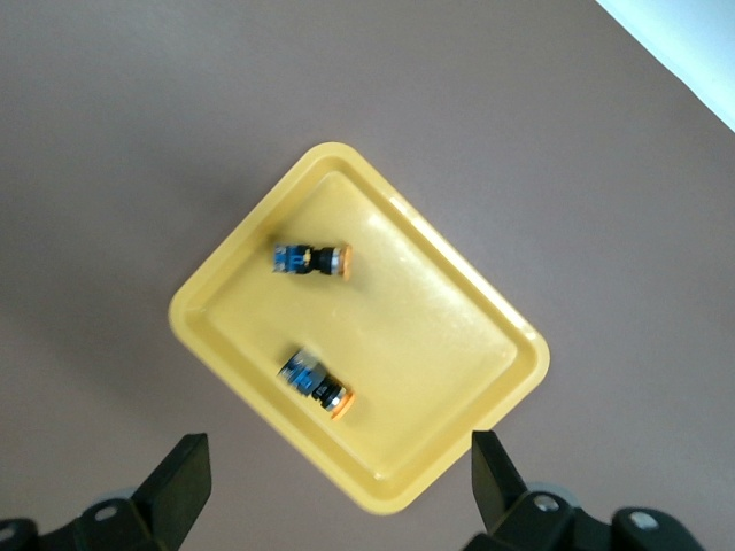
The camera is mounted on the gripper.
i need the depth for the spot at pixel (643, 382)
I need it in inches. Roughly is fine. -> Looks like 19 inches.
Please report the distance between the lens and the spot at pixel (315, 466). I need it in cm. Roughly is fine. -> Its depth is about 50 centimeters.
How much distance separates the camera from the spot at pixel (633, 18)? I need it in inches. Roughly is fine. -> The spot at pixel (633, 18) sits about 17 inches away.
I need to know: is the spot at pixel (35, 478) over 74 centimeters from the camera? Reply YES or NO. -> NO
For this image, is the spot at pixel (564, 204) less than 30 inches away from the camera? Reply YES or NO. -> YES
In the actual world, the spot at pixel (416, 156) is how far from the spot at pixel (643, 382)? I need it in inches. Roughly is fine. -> About 14 inches.
